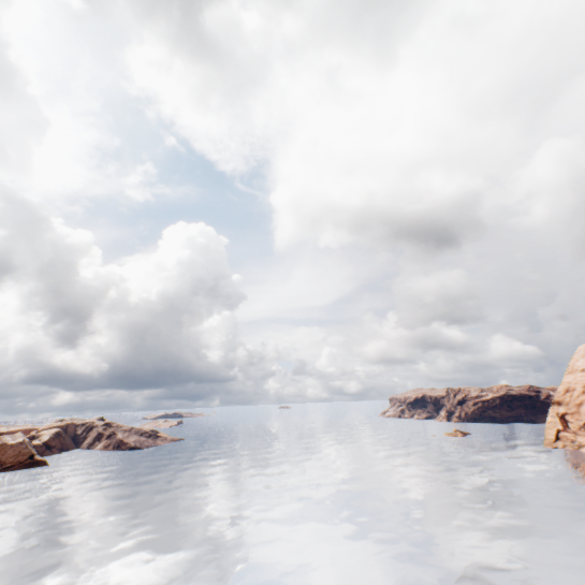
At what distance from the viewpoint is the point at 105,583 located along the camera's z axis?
32.1 metres

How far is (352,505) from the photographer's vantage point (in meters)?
52.5

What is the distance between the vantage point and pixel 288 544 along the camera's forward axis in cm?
3953

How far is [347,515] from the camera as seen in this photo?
48068mm

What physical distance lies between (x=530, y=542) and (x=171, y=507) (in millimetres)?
48961

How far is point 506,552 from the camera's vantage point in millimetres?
36449

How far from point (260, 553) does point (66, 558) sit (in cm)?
2226

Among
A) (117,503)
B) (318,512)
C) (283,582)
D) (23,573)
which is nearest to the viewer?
(283,582)

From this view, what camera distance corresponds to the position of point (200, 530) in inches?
1741

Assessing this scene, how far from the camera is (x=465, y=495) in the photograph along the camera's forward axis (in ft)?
182

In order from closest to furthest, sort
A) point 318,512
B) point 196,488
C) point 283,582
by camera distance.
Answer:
point 283,582
point 318,512
point 196,488

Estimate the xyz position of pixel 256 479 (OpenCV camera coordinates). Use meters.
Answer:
(-7.83, 39.26, 69.96)

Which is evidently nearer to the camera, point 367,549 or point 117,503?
point 367,549

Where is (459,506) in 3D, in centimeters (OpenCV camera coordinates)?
(2406, 3149, 5056)

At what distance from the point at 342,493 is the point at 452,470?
27235 mm

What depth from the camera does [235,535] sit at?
4255cm

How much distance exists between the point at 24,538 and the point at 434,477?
220 feet

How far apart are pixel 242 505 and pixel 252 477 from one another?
1853 centimetres

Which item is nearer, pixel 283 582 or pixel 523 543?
pixel 283 582

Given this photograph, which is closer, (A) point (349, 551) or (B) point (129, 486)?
(A) point (349, 551)

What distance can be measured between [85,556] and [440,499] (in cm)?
4920

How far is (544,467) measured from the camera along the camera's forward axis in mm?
71296

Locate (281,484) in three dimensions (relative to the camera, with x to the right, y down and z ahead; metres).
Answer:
(-2.34, 37.56, 65.31)
